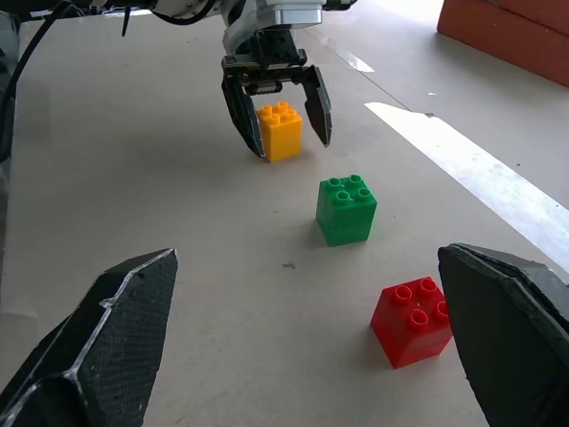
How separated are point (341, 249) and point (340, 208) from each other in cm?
3.5

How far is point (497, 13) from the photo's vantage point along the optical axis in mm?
496

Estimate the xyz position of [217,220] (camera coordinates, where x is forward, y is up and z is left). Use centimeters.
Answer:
(28.5, -0.6, 5.1)

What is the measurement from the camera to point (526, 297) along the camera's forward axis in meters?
0.068

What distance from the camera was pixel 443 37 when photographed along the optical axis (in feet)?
1.826

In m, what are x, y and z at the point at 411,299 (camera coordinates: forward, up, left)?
(0.196, -0.045, -0.066)

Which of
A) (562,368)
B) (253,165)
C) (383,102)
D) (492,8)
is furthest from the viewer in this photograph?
(492,8)

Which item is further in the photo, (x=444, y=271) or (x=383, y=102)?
(x=383, y=102)

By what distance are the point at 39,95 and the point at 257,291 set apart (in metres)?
0.371

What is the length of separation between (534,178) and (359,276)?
19.6cm

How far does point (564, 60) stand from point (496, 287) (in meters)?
0.515

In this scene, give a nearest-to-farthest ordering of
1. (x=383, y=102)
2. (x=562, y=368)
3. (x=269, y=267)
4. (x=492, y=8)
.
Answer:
(x=562, y=368) < (x=269, y=267) < (x=383, y=102) < (x=492, y=8)

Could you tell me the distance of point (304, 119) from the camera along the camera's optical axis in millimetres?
388

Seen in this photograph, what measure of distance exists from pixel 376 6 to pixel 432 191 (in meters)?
0.492

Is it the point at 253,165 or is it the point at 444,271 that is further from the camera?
the point at 253,165

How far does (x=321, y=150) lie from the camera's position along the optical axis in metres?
0.349

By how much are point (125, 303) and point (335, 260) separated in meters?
0.201

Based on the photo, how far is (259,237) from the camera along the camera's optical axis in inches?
10.75

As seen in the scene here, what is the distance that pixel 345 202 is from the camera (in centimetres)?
24.7

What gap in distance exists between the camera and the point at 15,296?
0.234 meters

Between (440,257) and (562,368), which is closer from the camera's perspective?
(562,368)

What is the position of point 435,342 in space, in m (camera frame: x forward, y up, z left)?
(0.195, -0.067, -0.079)

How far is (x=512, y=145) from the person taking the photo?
36.1 cm
